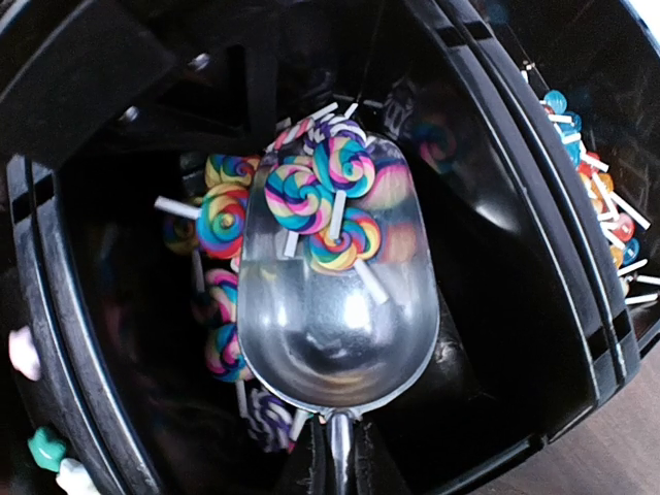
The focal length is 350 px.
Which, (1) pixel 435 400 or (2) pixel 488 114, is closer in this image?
(2) pixel 488 114

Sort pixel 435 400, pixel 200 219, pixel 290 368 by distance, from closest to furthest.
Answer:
pixel 290 368
pixel 200 219
pixel 435 400

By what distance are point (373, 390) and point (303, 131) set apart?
0.091 metres

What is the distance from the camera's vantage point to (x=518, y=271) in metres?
0.091

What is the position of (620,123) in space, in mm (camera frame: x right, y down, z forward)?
(151, -65, 135)

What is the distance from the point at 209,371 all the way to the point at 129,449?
57 mm

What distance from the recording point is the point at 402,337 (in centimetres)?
10.4

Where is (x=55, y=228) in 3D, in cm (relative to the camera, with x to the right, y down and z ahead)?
(-7.0, -0.4, 6.8)

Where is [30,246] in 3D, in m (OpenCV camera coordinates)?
(-0.078, 0.000, 0.066)

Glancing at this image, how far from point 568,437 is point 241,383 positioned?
219mm

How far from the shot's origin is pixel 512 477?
166 mm

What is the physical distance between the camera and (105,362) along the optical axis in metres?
0.068

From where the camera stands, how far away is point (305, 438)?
7.7 cm

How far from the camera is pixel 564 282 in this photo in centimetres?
7.3

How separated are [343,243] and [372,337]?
32 millimetres

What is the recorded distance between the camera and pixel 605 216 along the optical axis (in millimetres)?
144

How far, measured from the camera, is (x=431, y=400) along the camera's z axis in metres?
0.149

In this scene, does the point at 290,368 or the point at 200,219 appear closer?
the point at 290,368

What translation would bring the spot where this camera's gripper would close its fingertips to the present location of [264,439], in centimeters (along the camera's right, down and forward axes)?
(-3.0, 2.4, 3.2)

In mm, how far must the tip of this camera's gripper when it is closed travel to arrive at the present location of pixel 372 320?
36

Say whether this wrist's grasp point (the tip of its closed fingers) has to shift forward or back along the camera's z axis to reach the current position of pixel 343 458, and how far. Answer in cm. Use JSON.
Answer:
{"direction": "back", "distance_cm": 2.1}

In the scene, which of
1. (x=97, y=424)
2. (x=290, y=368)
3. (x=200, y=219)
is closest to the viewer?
(x=97, y=424)

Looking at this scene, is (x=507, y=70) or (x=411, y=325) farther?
(x=411, y=325)

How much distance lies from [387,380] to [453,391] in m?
0.073

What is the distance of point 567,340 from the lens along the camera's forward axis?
0.078 metres

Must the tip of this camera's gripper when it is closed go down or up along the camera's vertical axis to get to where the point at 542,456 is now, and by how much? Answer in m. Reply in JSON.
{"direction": "down", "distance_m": 0.084}

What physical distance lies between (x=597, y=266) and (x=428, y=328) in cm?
5.3
